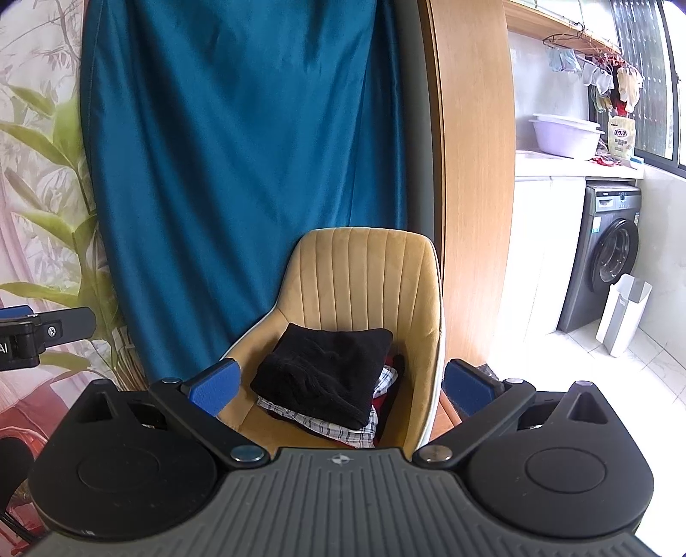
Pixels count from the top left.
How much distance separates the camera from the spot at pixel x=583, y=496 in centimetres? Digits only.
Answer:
3.7
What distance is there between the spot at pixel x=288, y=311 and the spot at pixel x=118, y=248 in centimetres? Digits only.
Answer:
50.7
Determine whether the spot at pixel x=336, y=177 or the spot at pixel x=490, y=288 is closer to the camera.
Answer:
spot at pixel x=336, y=177
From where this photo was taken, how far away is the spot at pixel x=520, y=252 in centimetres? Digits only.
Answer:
123.9
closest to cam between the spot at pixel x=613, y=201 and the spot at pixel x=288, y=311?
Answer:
spot at pixel x=288, y=311
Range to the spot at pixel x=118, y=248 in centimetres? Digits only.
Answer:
47.1
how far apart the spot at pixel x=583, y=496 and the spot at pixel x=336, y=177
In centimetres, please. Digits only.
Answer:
91.1
